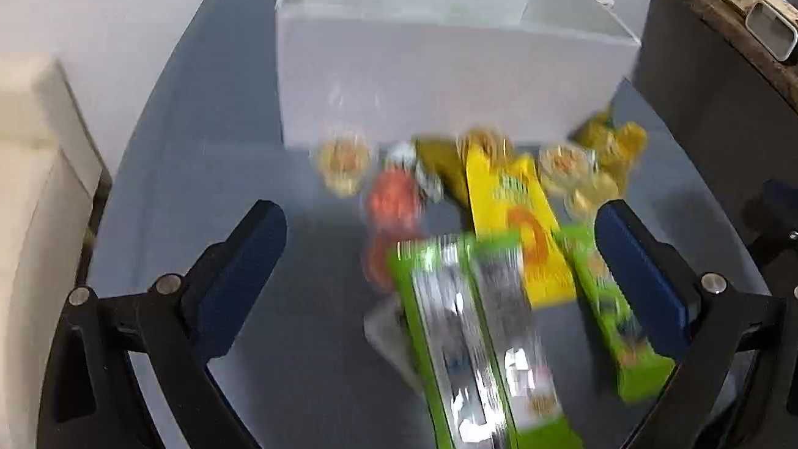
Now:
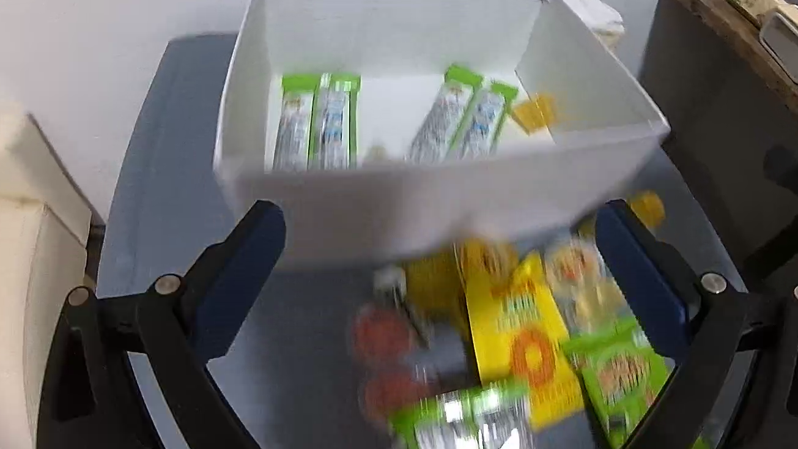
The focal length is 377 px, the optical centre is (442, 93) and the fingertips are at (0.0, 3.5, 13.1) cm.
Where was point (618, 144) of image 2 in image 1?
[600, 44]
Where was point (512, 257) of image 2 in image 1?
[508, 146]
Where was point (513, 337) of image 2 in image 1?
[508, 208]
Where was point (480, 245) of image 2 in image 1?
[480, 134]
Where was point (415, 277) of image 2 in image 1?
[423, 146]
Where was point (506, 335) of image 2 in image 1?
[501, 204]
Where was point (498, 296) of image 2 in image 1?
[494, 170]
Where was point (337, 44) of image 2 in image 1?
out of view
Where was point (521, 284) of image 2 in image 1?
[516, 171]
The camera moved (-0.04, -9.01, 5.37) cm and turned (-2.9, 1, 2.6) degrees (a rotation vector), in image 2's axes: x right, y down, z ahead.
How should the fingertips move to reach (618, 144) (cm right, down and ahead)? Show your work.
Same point in image 1: (600, 44)
Lens distortion: too large to triangulate
Depth by eye ≈ 22.4 cm
Right of the camera ≈ 11.4 cm
Down from the camera ≈ 3.3 cm
From the fingertips = (right, down, depth) - fingertips = (11.4, 3.3, 22.4) - (0.0, 3.5, 13.1) = (11.4, -0.2, 9.3) cm
Is that point where the fingertips would close? no
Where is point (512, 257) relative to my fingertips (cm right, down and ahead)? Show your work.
Same point in image 1: (508, 146)
Lens distortion: too large to triangulate
Depth by eye ≈ 24.7 cm
Right of the camera ≈ 5.0 cm
Down from the camera ≈ 11.6 cm
From the fingertips = (right, down, depth) - fingertips = (5.0, 11.6, 24.7) - (0.0, 3.5, 13.1) = (5.0, 8.1, 11.6) cm
Is that point where the fingertips would close? no
